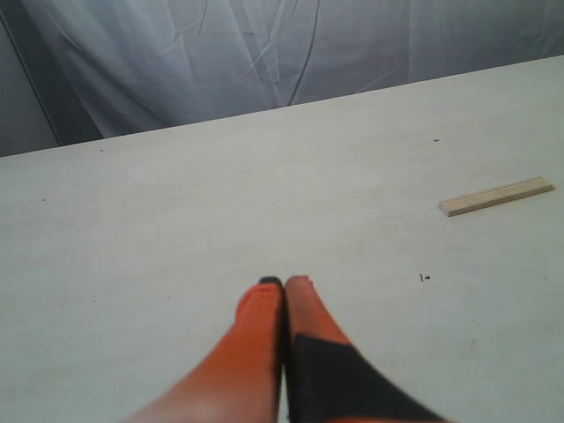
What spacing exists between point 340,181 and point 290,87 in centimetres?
37.6

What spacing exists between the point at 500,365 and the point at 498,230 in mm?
140

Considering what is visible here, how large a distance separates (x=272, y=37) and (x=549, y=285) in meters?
0.58

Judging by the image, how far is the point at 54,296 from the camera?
0.39 metres

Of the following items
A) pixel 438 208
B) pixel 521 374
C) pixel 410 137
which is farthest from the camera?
pixel 410 137

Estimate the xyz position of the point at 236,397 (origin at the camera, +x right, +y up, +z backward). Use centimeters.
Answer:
(-0.6, -3.0, -6.4)

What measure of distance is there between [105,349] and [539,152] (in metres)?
0.48

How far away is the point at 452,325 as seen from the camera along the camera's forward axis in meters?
0.31

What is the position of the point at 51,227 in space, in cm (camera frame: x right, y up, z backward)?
(-25.1, -3.9, -48.1)

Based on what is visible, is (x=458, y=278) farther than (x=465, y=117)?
No

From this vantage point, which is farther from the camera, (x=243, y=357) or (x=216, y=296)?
(x=216, y=296)

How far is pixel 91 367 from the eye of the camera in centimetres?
32.2

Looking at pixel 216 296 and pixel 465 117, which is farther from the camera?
pixel 465 117

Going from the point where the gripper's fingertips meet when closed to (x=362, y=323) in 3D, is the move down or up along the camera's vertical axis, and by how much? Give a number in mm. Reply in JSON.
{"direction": "down", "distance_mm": 66}

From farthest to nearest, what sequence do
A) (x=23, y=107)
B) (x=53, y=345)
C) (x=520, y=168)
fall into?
(x=23, y=107), (x=520, y=168), (x=53, y=345)

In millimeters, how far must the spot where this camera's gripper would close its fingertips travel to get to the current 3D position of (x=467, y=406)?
208

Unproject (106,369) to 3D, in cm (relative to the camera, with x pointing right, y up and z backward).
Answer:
(-12.7, -13.0, -32.0)

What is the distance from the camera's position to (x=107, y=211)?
49.4cm

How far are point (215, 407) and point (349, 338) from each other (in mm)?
271

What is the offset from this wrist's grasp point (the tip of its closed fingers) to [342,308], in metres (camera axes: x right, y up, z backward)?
(0.046, -0.059, -0.218)

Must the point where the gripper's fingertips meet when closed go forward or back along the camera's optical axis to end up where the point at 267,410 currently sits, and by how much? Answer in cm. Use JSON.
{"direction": "back", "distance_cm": 5.8}

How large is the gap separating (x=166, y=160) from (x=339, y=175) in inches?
9.36

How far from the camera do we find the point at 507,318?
31.3 centimetres

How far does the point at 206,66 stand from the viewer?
2.565 feet

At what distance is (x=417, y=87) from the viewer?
0.68 m

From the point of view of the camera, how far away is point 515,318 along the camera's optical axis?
1.024 ft

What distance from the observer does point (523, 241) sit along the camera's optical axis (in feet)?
1.23
